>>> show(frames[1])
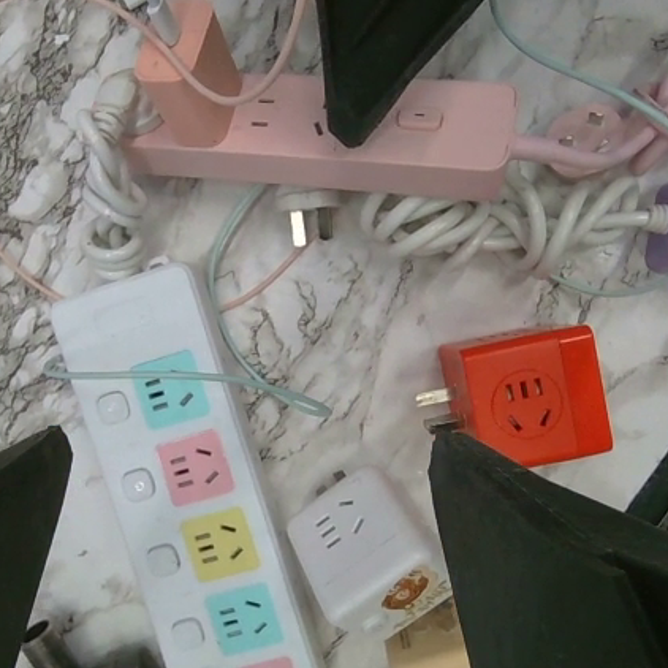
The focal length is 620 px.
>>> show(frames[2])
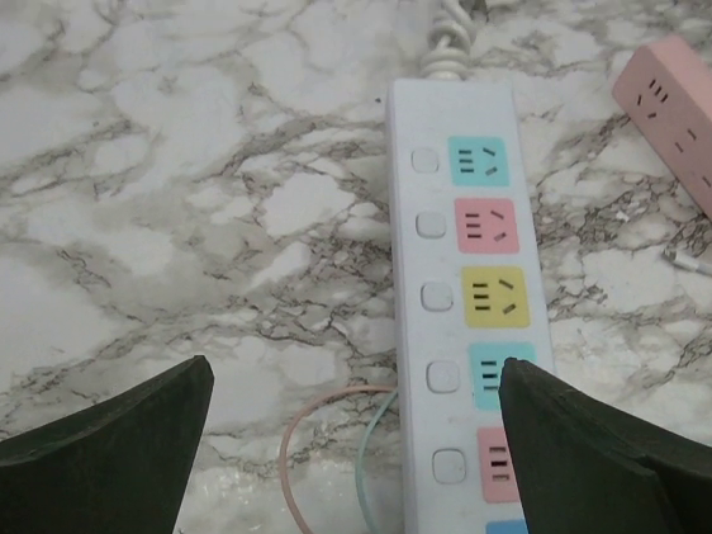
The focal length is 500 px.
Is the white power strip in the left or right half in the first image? left
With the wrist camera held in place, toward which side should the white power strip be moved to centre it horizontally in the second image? left
